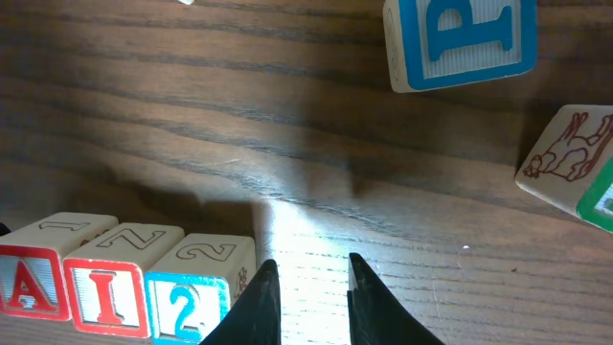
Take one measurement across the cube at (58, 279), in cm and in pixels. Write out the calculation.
Actual span ≈ 4.3 cm
Opposite edges: (58, 213), (58, 320)
Span in pixels = 320 - 213 = 107 px
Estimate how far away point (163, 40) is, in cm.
11.2
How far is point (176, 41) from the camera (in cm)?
11.2
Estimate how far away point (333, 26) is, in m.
0.104
